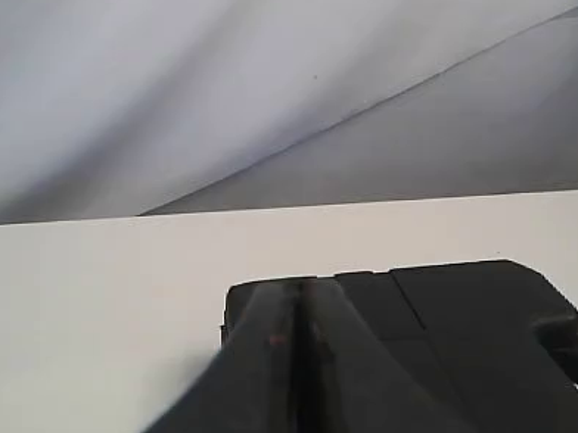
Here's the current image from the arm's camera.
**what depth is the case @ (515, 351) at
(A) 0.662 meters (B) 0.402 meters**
(B) 0.402 meters

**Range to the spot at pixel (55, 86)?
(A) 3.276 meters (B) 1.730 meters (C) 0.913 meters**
(C) 0.913 meters

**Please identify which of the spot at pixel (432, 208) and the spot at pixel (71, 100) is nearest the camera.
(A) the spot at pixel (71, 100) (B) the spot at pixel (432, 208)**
(B) the spot at pixel (432, 208)

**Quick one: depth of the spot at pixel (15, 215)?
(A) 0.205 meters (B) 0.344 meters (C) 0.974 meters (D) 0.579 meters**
(C) 0.974 meters

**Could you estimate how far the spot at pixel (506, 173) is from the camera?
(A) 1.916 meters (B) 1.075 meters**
(B) 1.075 meters

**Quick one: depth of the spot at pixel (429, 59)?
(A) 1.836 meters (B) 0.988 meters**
(B) 0.988 meters

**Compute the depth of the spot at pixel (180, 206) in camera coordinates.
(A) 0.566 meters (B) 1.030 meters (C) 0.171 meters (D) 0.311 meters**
(B) 1.030 meters

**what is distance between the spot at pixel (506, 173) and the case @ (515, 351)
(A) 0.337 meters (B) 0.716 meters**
(B) 0.716 meters

